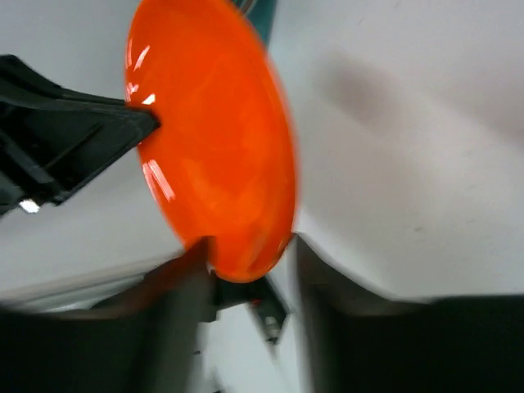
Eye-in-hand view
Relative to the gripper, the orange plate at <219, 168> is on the left.
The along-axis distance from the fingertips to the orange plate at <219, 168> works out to 4 centimetres.
